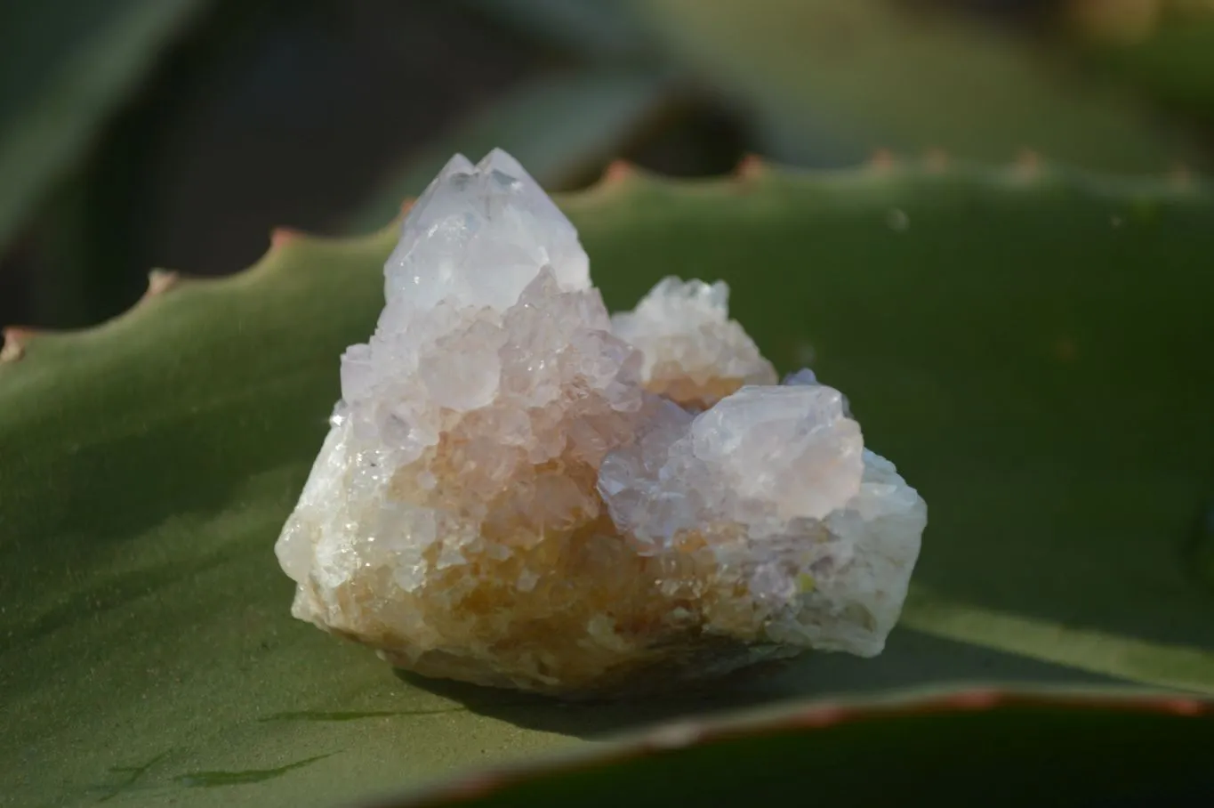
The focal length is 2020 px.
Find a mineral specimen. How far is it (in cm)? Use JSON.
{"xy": [582, 472], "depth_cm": 15.2}
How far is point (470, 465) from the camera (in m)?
0.15
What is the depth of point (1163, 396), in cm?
19.7
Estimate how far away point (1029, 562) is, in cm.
18.1
